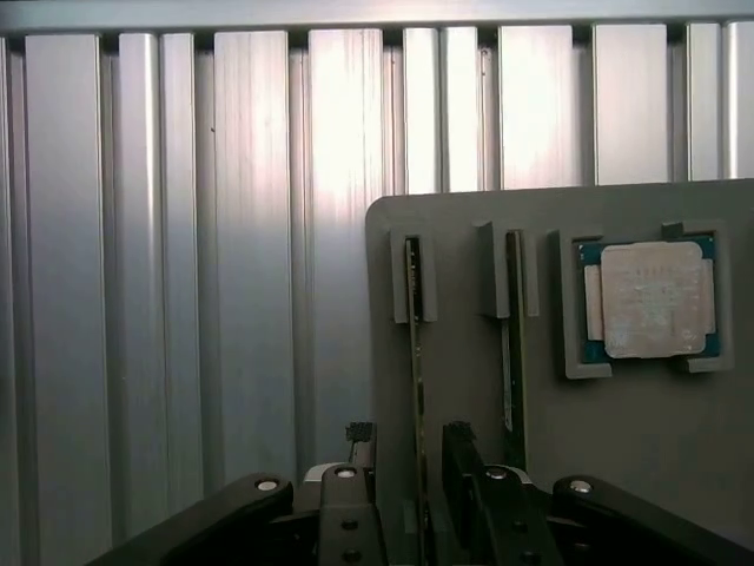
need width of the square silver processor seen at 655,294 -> 0.043 metres
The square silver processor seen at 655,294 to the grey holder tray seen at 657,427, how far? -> 0.056 metres
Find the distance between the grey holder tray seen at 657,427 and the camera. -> 0.186 metres
